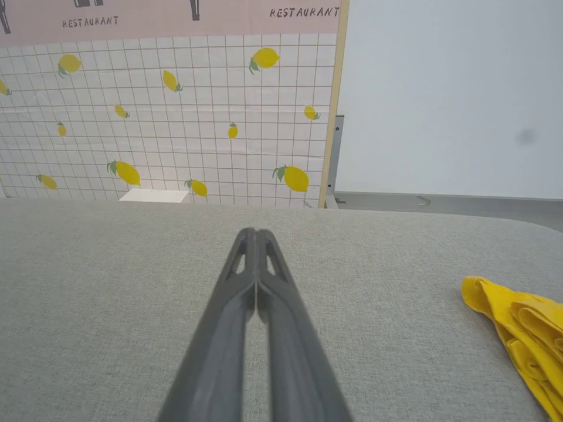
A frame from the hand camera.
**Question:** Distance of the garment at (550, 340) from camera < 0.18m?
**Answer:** No

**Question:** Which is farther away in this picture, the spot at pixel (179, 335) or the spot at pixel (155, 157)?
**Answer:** The spot at pixel (155, 157)

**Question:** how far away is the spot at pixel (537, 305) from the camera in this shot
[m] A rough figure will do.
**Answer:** 0.26m

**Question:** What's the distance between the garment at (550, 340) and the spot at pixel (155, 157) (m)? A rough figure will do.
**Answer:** 0.99m

